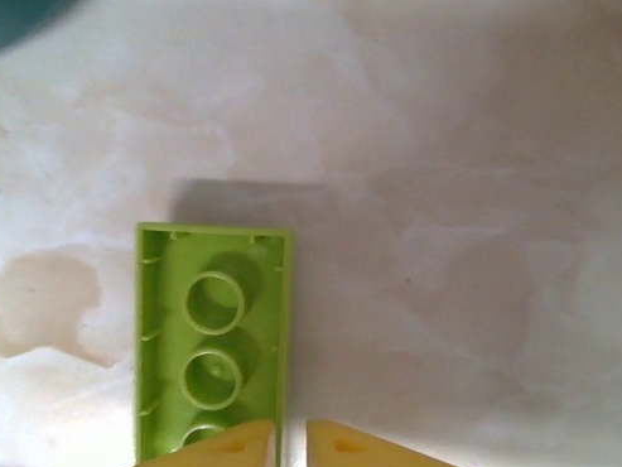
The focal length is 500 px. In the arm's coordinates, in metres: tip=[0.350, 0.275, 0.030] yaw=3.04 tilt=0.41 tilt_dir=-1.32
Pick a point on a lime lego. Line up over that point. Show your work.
Lime lego: at (212, 340)
Going straight down, the gripper lands at: (303, 405)
Offset right in the image ≈ -0.020 m
Offset up in the image ≈ 0.016 m
Image right, in the arm's axes = (cos(yaw), sin(yaw)) = (cos(3.04), sin(3.04)) = (-0.995, 0.101)
Image up, in the arm's axes = (-sin(yaw), cos(yaw)) = (-0.101, -0.995)
Move = offset right × image right + offset up × image up = -0.020 × (-0.995, 0.101) + 0.016 × (-0.101, -0.995) = (0.018, -0.018) m
Target = tip + move = (0.350, 0.275) + (0.018, -0.018) = (0.368, 0.257) m
Distance to move = √(0.018² + (-0.018)²) = 0.025 m
Lined up to begin with (within 0.02 m)? 0.025 ≥ 0.02, so no
